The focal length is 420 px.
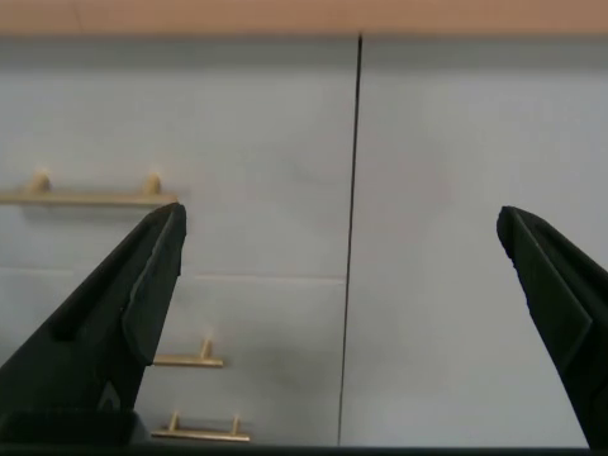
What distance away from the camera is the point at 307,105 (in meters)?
0.232

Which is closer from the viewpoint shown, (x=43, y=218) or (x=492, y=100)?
(x=492, y=100)

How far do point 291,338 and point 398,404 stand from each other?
222mm

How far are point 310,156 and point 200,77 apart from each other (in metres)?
0.078

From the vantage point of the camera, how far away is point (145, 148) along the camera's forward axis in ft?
0.861

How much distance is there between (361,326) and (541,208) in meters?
0.197

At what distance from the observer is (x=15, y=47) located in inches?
8.68

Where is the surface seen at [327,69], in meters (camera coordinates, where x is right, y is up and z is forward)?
(0.012, 0.083, 0.214)

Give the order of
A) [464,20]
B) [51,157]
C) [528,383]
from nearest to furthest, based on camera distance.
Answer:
[464,20] < [51,157] < [528,383]

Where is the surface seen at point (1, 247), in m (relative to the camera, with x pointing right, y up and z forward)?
(-0.251, -0.016, 0.347)

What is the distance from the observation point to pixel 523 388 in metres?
0.493

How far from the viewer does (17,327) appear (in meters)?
0.451

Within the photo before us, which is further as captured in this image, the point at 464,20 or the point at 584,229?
the point at 584,229

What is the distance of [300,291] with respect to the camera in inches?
14.34

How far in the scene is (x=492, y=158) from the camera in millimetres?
247

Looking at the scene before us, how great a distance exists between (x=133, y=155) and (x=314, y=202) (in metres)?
0.122

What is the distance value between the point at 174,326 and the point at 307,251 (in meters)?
0.184

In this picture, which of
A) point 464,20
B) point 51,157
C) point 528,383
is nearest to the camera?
point 464,20

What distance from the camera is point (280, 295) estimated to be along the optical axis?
369mm

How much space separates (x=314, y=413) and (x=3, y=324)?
39.9 centimetres

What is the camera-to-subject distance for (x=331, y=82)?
8.67 inches

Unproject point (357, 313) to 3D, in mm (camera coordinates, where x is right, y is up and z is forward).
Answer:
(50, -80, 385)
